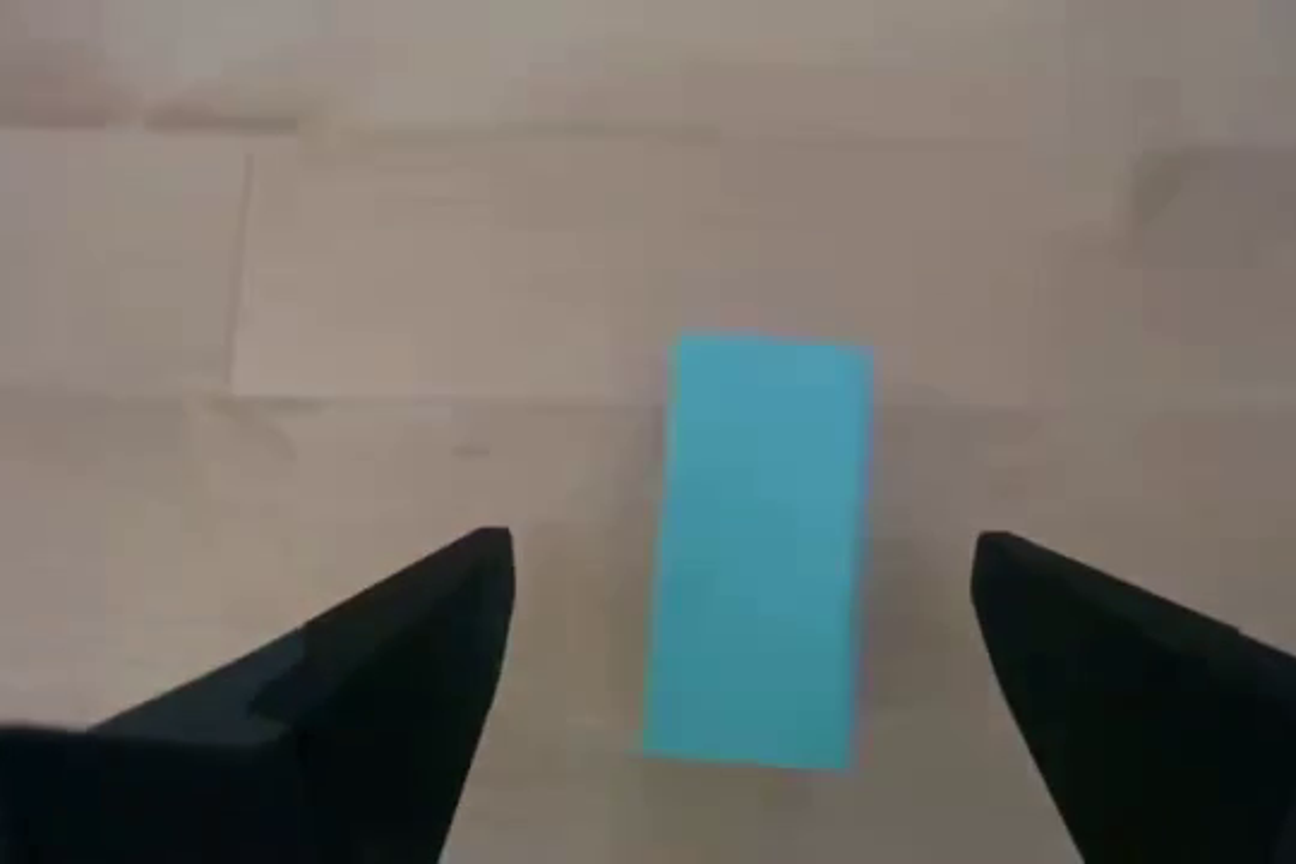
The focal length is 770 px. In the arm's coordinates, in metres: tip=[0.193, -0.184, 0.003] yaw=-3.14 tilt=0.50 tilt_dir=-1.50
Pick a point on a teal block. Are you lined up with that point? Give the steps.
Teal block: at (754, 610)
Where the gripper would land: (753, 553)
Error right in the picture: about 0.000 m
Error up in the picture: about -0.006 m
Picture right, in the arm's axes = (cos(yaw), sin(yaw)) = (cos(-3.14), sin(-3.14)) = (-1.000, -0.002)
Picture up, in the arm's axes = (-sin(yaw), cos(yaw)) = (0.002, -1.000)
Move = error right * picture right + error up * picture up = 0.000 * (-1.000, -0.002) + (-0.006) * (0.002, -1.000) = (0.000, 0.006) m
Goal = tip + move = (0.193, -0.184) + (0.000, 0.006) = (0.193, -0.178) m
Length of the move = sqrt(0.000^2 + 0.006^2) = 0.006 m
Lined up (within 0.02 m)? 0.006 < 0.02, so yes
